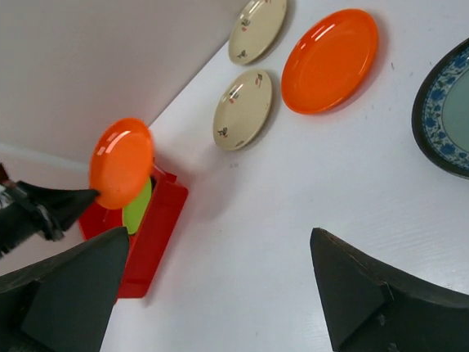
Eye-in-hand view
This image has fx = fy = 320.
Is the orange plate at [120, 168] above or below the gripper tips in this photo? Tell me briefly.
The orange plate at [120, 168] appears above the gripper tips in the photo.
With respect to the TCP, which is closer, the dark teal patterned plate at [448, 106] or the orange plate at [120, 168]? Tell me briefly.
the dark teal patterned plate
